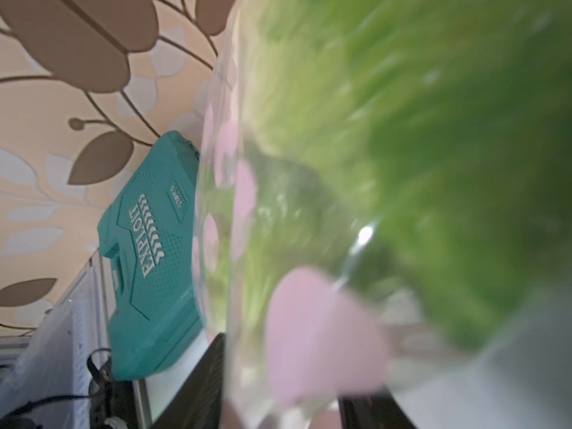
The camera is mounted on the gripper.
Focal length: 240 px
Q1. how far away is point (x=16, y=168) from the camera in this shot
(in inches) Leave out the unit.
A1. 12.6

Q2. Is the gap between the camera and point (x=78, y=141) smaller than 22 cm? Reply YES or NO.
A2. NO

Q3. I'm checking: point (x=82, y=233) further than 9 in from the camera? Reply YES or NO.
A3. YES

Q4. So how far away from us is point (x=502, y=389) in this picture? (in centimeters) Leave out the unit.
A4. 13.8

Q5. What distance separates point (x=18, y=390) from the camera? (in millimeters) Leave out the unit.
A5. 398

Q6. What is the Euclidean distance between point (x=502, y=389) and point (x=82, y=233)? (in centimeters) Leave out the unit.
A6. 56.2

